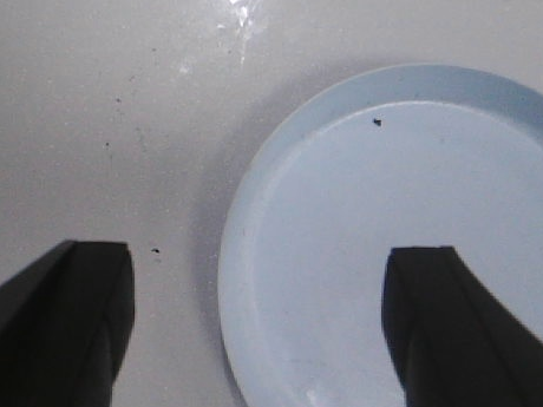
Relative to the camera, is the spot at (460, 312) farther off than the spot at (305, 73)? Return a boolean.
false
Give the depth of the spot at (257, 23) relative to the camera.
26.7 centimeters
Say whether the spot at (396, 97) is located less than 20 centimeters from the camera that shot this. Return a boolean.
false
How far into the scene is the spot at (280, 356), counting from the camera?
25.0 centimeters
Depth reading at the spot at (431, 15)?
27.1 centimeters
